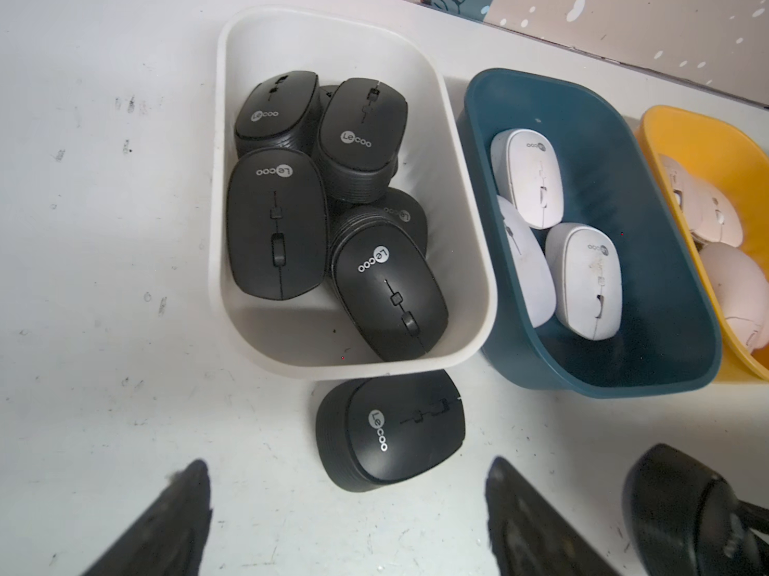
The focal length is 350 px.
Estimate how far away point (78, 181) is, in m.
0.237
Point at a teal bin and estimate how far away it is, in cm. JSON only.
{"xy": [662, 355], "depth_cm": 26.1}
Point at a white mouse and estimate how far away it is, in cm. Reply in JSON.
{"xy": [523, 158], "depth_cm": 31.0}
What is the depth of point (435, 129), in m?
0.265
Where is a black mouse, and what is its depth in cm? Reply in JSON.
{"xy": [392, 424], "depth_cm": 20.0}
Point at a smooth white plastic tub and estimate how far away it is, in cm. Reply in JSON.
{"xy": [360, 52], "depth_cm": 28.4}
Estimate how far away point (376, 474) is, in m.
0.191
